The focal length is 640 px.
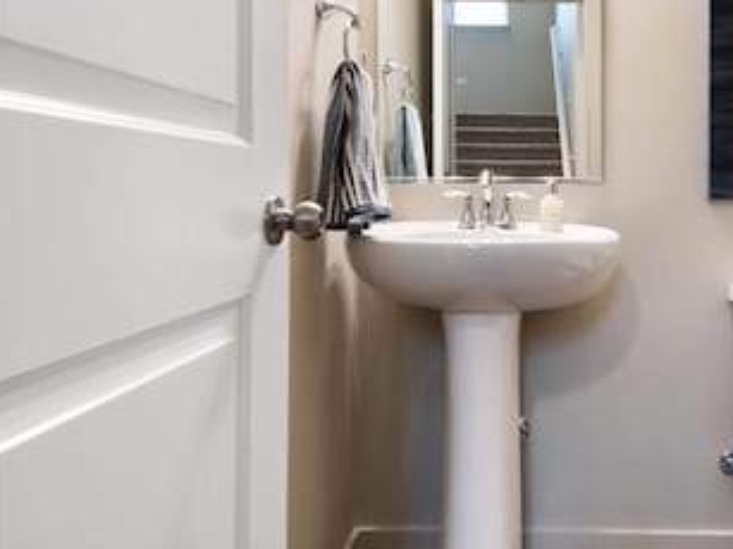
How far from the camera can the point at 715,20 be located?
139 cm

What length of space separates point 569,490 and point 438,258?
836mm

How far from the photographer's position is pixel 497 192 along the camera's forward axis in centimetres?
160

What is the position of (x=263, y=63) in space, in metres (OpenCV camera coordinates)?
(-0.11, -0.25, 0.76)

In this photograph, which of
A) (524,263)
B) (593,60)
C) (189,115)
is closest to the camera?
(189,115)

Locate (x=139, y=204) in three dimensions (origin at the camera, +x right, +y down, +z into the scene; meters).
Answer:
(-0.18, -0.06, 0.57)

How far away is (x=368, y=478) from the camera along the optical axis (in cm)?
179

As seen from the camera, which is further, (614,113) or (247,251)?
(614,113)

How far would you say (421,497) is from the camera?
177 centimetres

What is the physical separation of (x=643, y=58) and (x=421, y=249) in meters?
0.82

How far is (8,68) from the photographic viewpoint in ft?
1.45

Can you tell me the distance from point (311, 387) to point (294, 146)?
501 mm

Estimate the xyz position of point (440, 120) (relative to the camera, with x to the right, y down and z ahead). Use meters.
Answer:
(0.19, -0.40, 1.63)

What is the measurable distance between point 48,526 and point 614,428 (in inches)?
55.3

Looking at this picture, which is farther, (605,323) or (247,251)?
(605,323)

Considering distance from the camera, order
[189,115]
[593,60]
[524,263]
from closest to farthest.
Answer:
[189,115] → [524,263] → [593,60]

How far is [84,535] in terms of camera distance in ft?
1.81

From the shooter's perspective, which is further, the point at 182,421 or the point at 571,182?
the point at 571,182

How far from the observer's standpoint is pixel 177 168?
2.00 ft

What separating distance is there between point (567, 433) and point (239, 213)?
1220 mm

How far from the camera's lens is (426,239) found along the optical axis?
1.24m

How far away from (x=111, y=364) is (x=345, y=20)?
1149 mm

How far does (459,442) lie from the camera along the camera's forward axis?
1388mm
